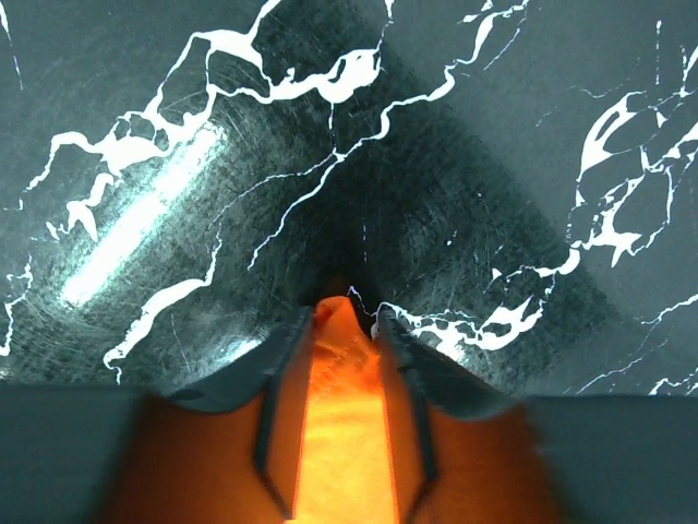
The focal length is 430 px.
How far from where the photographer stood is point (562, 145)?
0.470 feet

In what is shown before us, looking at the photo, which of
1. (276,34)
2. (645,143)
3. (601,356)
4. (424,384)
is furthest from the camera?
(601,356)

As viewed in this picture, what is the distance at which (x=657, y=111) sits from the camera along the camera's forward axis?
0.143 metres

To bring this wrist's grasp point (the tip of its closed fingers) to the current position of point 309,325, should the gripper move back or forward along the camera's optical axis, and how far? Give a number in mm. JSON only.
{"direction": "back", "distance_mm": 19}

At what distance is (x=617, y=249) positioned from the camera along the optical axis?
0.517 feet

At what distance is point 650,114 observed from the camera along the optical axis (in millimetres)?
143

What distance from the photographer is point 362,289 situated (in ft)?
0.500

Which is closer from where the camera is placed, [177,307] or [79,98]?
[79,98]

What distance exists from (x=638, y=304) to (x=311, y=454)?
14.3 centimetres

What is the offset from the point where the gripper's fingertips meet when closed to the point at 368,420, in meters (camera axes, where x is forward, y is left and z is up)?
(0.018, -0.009, -0.042)

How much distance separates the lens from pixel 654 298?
16.6 centimetres

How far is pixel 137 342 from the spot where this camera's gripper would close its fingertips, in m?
0.074

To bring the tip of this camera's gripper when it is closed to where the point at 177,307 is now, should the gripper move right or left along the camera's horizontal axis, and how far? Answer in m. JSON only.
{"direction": "left", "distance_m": 0.058}

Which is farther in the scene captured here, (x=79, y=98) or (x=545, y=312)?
(x=545, y=312)

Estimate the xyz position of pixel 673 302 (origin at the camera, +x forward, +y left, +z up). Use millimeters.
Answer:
(168, -129, -15)

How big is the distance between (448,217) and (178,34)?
0.331 feet

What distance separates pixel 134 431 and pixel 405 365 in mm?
67

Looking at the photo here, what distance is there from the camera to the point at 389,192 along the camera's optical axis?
142 mm

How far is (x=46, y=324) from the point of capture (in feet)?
0.475

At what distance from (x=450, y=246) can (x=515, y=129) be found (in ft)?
0.144

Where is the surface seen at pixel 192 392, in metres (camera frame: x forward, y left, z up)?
(0.075, 0.028, -0.022)

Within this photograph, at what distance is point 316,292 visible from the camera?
0.151 m

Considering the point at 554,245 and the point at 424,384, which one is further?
the point at 554,245

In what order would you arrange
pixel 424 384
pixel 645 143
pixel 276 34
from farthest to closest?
pixel 645 143 → pixel 276 34 → pixel 424 384

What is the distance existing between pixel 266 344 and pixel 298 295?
0.046 metres

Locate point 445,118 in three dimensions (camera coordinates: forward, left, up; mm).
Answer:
(137, -31, 48)

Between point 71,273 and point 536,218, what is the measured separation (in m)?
0.160
